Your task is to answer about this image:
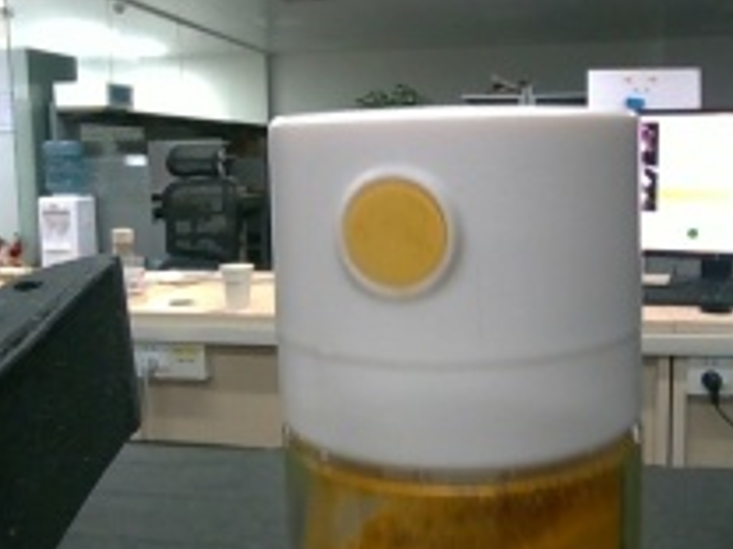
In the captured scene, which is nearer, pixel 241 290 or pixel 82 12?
pixel 241 290

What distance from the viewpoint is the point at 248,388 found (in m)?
1.543

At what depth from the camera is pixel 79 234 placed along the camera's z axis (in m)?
3.826

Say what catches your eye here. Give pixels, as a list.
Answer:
- jar [452, 385]

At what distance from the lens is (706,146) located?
1.625 m

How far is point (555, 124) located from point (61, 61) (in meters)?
4.828

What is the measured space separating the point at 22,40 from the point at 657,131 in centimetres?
368.4

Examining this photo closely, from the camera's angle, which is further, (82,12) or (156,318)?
(82,12)

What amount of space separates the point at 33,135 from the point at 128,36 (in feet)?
3.446

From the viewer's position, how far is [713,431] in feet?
4.618

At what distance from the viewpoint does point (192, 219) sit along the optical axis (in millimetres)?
2782

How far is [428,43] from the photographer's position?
229.61 inches

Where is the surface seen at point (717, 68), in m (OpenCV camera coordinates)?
(2.650, -1.556, 5.496)

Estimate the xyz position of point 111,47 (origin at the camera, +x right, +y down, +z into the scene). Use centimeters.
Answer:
(-155.2, -139.7, 475.5)

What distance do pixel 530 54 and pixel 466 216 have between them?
6.058m

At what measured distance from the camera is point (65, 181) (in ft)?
14.007

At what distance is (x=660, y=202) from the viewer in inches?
65.74
